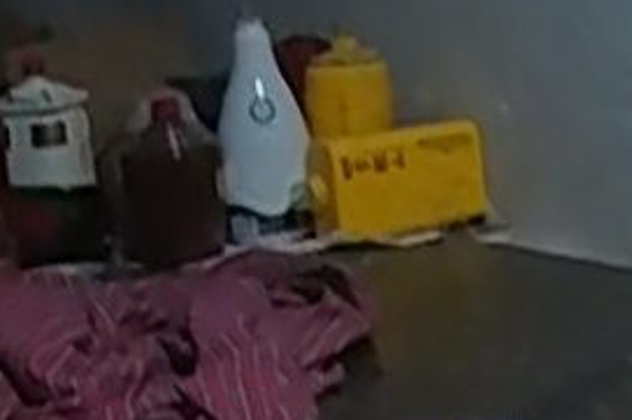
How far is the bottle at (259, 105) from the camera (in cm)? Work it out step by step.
Edges: (260, 19), (260, 216)
Physical span ~ 18.3 cm
Span in the image = 216 - 19 = 197 px
Focal length ~ 1610 px
Depth = focal length * physical span / span in the image = 1610 * 18.3 / 197 = 149.6 cm
